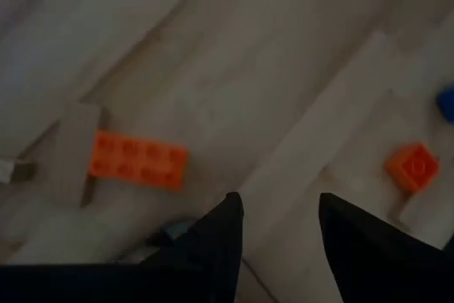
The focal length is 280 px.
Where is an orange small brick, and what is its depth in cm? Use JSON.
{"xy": [413, 164], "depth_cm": 24.4}
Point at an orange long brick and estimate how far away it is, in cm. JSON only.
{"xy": [138, 160], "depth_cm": 19.8}
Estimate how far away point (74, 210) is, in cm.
20.8
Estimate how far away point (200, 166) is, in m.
0.228
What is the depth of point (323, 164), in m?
0.250
